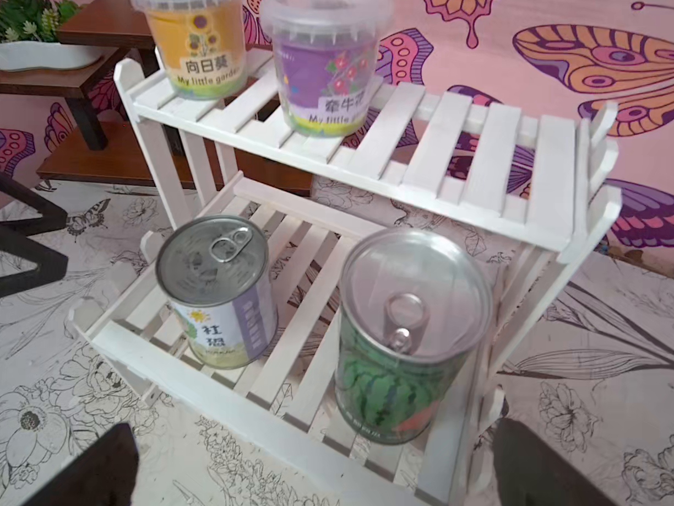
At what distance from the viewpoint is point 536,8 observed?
43.1cm

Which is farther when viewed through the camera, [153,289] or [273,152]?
[153,289]

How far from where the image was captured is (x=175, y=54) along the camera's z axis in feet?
0.71

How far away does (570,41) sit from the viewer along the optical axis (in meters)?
0.44

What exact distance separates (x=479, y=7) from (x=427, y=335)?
1.444 ft

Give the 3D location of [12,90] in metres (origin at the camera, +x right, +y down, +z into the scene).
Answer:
(-0.457, -0.213, 0.486)

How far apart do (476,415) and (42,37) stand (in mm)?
659

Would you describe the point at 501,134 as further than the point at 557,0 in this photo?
No

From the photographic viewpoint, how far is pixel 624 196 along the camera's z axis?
1.705ft

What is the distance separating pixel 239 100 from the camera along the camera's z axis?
243 millimetres

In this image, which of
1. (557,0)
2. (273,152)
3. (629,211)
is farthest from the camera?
(629,211)

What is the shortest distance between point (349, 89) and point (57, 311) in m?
0.47

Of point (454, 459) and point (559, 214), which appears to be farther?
point (454, 459)

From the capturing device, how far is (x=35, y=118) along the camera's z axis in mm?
625

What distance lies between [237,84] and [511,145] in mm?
177

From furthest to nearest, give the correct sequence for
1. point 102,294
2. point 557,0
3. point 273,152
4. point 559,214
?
point 102,294 > point 557,0 > point 273,152 > point 559,214

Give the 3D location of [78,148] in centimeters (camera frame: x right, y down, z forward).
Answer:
(-46.5, -17.5, 63.3)

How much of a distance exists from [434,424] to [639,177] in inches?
17.47

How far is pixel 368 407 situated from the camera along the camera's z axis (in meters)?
0.22

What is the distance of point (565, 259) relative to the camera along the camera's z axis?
7.38 inches

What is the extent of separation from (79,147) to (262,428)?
634 millimetres

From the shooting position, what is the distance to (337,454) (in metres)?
0.24

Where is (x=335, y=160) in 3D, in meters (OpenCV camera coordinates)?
(-0.002, -0.050, 0.210)
